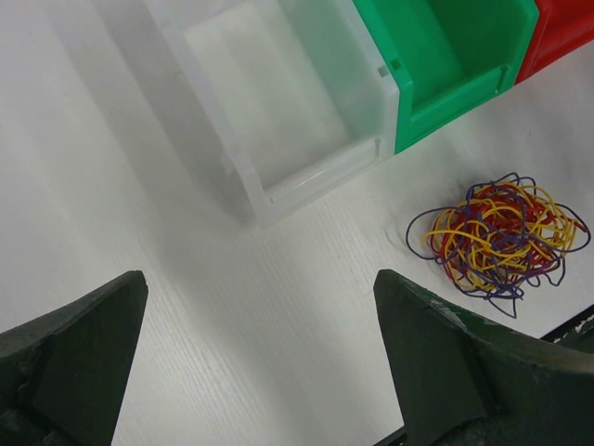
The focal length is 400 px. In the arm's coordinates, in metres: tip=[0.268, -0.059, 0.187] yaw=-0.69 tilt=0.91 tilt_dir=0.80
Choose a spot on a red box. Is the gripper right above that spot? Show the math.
Red box: at (576, 20)
Spot straight below the gripper: (237, 252)
Gap right in the image ~ 0.268 m
Gap up in the image ~ 0.182 m
Image right, in the arm's axes = (cos(yaw), sin(yaw)) = (cos(-0.69), sin(-0.69)) = (0.771, -0.637)
Image up, in the arm's axes = (-sin(yaw), cos(yaw)) = (0.637, 0.771)
Move = gap right * image right + gap up * image up = 0.268 * (0.771, -0.637) + 0.182 * (0.637, 0.771) = (0.323, -0.030) m
Target = tip + move = (0.268, -0.059) + (0.323, -0.030) = (0.591, -0.089) m
Length of the move = sqrt(0.323**2 + (-0.030)**2) = 0.324 m
Lined up (within 0.02 m)? 0.324 >= 0.02, so no
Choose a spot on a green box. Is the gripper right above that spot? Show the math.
Green box: at (450, 42)
Spot straight below the gripper: (237, 252)
Gap right in the image ~ 0.187 m
Gap up in the image ~ 0.182 m
Image right, in the arm's axes = (cos(yaw), sin(yaw)) = (cos(-0.69), sin(-0.69)) = (0.771, -0.637)
Image up, in the arm's axes = (-sin(yaw), cos(yaw)) = (0.637, 0.771)
Move = gap right * image right + gap up * image up = 0.187 * (0.771, -0.637) + 0.182 * (0.637, 0.771) = (0.260, 0.021) m
Target = tip + move = (0.268, -0.059) + (0.260, 0.021) = (0.528, -0.038) m
Length of the move = sqrt(0.260**2 + 0.021**2) = 0.261 m
Lined up (within 0.02 m)? 0.261 >= 0.02, so no
